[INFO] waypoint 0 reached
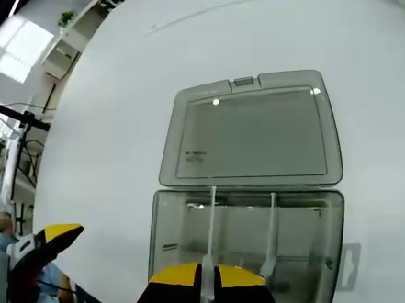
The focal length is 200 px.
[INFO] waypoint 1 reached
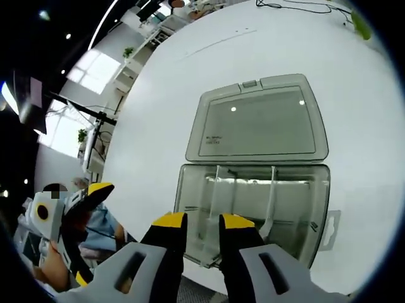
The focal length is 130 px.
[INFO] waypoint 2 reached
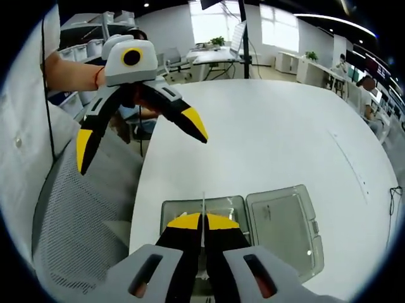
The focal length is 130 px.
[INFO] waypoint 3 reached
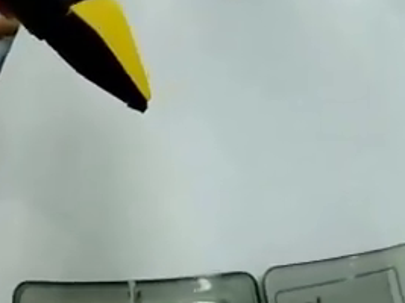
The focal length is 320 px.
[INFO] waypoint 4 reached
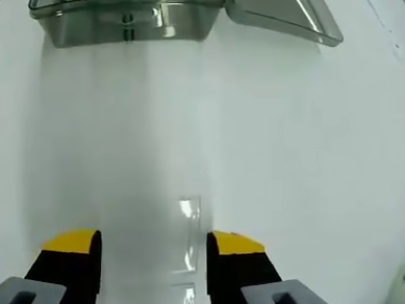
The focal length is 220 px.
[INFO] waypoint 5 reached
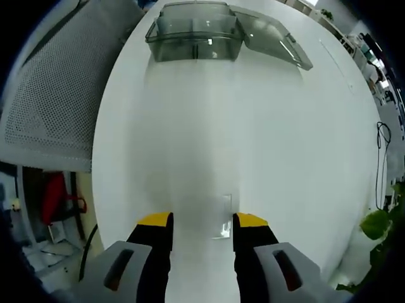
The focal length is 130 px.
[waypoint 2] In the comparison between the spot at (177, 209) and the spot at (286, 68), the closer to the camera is the spot at (177, 209).
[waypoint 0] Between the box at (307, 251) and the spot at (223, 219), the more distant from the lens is the spot at (223, 219).
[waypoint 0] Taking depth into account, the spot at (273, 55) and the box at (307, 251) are 0.234 m apart.
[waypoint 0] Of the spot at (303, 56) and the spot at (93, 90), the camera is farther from the spot at (93, 90).
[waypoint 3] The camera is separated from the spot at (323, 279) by 0.158 m.
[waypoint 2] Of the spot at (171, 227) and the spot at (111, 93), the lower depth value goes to the spot at (171, 227).
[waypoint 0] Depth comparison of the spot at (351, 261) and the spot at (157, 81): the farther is the spot at (157, 81).
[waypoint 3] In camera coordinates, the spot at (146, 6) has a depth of 0.372 m.
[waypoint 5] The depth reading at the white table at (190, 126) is 0.132 m.
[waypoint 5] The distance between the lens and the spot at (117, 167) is 0.125 m.
